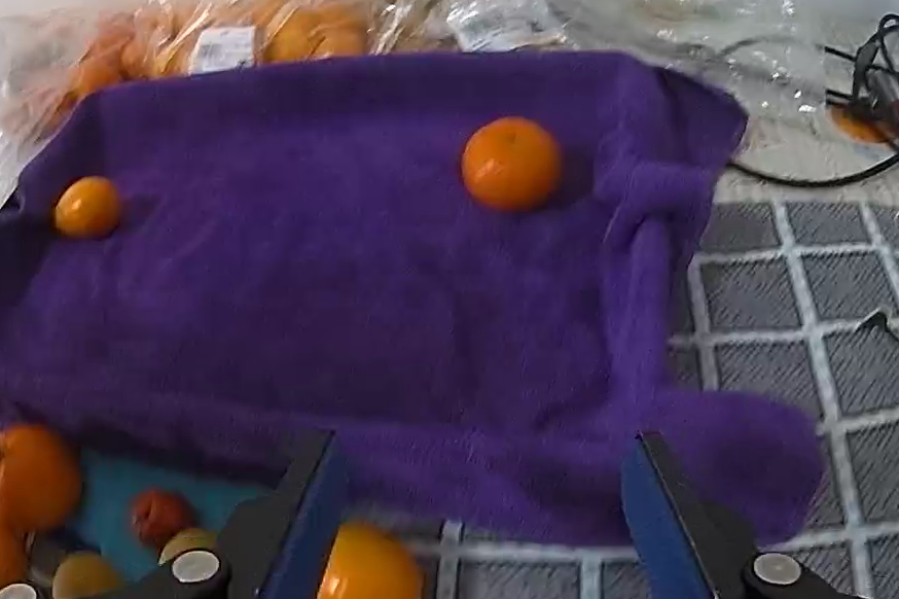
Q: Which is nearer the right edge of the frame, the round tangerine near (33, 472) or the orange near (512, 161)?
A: the orange
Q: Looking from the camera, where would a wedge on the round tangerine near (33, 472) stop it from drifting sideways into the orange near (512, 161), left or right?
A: right
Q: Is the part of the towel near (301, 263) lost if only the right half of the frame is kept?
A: yes
